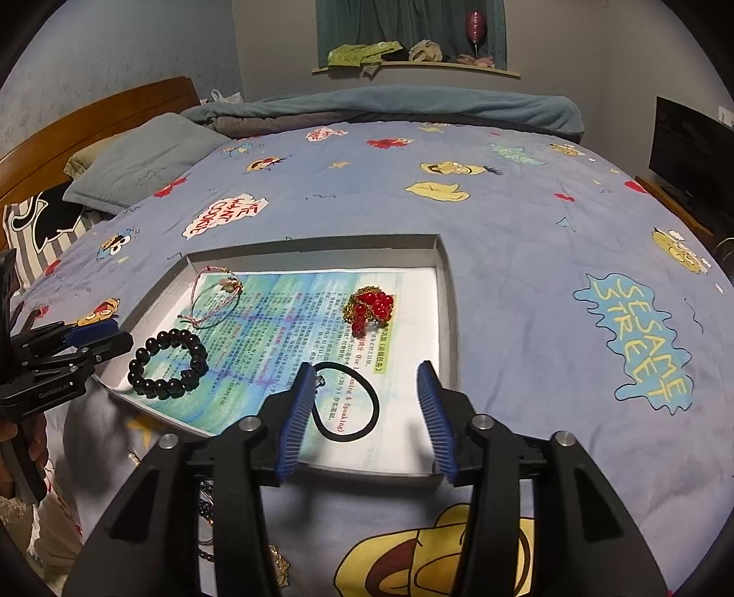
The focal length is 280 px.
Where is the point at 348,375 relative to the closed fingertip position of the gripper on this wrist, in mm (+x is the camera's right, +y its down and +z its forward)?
(-11, 12, 51)

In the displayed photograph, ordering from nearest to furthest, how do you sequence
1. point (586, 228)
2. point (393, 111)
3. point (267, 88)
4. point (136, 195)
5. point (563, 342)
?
point (563, 342)
point (586, 228)
point (136, 195)
point (393, 111)
point (267, 88)

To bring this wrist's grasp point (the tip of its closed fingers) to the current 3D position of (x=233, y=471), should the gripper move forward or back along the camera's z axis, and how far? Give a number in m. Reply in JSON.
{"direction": "back", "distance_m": 0.073}

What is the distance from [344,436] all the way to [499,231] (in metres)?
0.275

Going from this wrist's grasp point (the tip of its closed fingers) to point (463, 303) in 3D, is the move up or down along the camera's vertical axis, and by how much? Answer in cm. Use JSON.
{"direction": "up", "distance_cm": 3.5}

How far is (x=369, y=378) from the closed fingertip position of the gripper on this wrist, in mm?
49

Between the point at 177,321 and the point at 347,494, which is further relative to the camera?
the point at 177,321

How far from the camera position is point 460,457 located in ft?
0.213

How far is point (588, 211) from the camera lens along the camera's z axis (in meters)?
0.326

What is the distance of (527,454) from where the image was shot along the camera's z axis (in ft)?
0.206

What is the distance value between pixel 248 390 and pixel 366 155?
57.7 centimetres

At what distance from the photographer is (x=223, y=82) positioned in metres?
1.490

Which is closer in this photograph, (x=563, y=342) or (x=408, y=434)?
(x=408, y=434)

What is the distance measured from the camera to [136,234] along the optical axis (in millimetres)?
446

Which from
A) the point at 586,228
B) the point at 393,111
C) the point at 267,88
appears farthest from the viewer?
the point at 267,88

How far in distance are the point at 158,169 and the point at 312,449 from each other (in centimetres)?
101.1

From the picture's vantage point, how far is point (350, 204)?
39.1 centimetres

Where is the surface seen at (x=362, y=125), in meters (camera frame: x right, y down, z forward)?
(-0.002, -0.664, 0.918)

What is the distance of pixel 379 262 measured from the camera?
257mm

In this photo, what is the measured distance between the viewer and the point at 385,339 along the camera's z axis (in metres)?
0.199

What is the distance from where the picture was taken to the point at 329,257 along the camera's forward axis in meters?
0.264

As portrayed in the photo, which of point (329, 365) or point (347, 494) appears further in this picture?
point (329, 365)

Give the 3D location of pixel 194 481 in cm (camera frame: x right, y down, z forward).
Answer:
(-5.0, 5.3, 6.0)

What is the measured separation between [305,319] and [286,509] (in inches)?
5.72

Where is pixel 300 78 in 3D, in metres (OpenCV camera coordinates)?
(-0.508, -1.795, 1.711)

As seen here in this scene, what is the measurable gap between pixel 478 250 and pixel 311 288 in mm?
173

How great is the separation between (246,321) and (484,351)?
196mm
